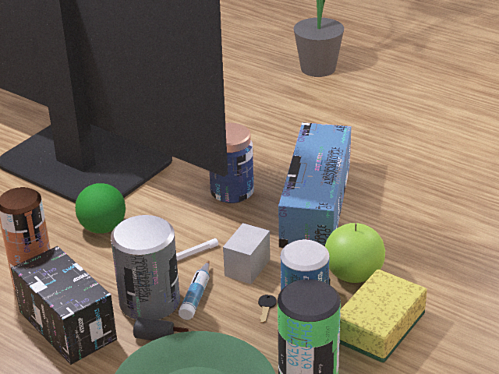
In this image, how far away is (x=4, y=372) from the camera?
3.819 feet

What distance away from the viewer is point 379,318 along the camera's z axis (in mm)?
1165

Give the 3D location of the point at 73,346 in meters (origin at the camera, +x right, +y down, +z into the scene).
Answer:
(-0.199, 0.180, 1.160)

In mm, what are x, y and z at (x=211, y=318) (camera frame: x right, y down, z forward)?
(-45, 157, 1230)

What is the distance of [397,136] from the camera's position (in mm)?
1551

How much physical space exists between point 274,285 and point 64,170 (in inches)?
15.39

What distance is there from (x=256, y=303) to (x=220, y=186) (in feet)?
0.705

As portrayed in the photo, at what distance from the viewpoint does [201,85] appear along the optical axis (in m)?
1.279

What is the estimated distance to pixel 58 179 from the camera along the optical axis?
1463 millimetres

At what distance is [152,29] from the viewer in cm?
128.3

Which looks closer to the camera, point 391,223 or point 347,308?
point 347,308

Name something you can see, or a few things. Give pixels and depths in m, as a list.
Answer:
- key (266, 305): 1.241 m
- jar (237, 167): 1.382 m

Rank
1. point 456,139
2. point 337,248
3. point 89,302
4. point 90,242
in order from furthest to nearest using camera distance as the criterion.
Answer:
point 456,139 → point 90,242 → point 337,248 → point 89,302

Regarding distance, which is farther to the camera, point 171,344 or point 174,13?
point 174,13

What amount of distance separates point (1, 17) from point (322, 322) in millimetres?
702

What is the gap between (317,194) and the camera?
51.83 inches

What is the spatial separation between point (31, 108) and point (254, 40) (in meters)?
0.423

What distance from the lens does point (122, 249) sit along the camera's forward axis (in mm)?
1170
